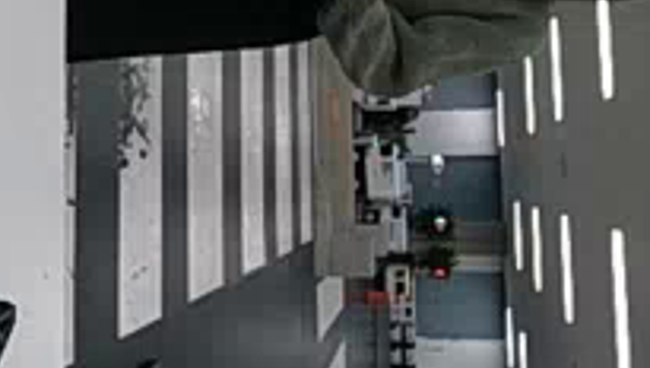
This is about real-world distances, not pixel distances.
If I drew a straight line from the point at (546,271) to the point at (198,195), how long would it be?
Approx. 7.58 m.
Is the separation between the point at (271,226) and the camera under 10 m? Return a boolean.
True
how far apart the point at (68,325) and the point at (321,112)
Approx. 5.10 m.
Find the real distance, not the image one, between the point at (84,350) and the point at (432,258).
Approx. 12.43 m.
Compare the point at (198,195) with the point at (68,325): which one is closer to the camera?
The point at (68,325).
Farther one, the point at (432,258) or the point at (546,271)?
The point at (432,258).
What's the range from the camera to the point at (84,350)?
Approx. 2.26 m.
